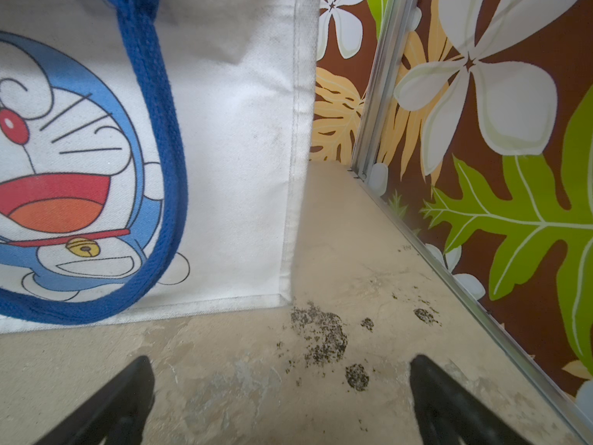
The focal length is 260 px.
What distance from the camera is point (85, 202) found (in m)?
0.15

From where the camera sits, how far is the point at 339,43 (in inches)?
16.98

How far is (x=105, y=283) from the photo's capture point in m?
0.18

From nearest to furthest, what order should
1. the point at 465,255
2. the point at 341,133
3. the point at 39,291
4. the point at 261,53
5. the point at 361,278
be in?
the point at 261,53
the point at 39,291
the point at 361,278
the point at 465,255
the point at 341,133

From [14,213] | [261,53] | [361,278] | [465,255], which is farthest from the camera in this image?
[465,255]

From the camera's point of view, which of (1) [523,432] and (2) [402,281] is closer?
(1) [523,432]

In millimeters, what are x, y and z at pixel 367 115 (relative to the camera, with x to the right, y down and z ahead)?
(133, -190, 504)

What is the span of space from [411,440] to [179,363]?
0.17m

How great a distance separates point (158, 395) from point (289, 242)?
13.8 centimetres

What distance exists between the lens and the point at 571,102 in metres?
0.24

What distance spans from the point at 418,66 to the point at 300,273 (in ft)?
1.17

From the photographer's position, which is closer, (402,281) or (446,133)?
(402,281)

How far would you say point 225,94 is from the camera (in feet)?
0.41

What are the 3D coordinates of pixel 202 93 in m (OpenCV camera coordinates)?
(-0.046, -0.058, 0.123)

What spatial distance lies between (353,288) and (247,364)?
0.417 ft

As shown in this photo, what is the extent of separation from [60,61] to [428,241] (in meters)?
0.45

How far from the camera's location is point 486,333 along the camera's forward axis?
251 millimetres

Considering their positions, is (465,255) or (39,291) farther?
(465,255)

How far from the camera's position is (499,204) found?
1.019 ft

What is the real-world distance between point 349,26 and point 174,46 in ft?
1.32

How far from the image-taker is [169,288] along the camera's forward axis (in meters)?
0.20

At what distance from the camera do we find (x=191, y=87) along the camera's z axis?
12.1cm

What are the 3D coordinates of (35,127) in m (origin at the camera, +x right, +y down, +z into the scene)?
(-0.133, -0.045, 0.124)
